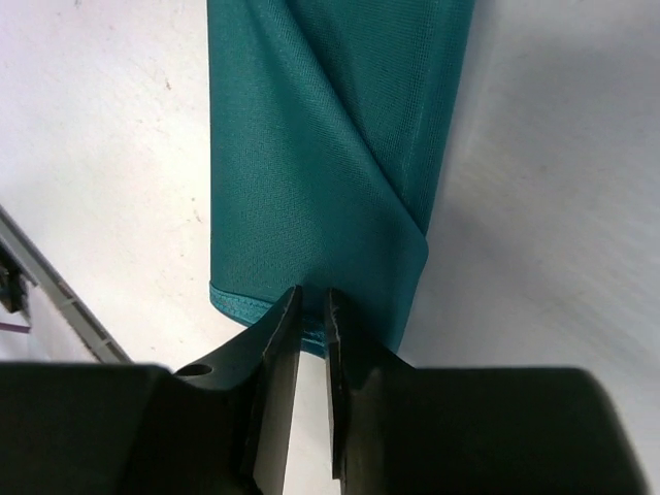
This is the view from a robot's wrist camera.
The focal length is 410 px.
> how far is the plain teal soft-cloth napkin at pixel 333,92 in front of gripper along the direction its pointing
approximately 35 mm
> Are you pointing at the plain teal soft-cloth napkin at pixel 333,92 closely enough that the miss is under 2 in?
no
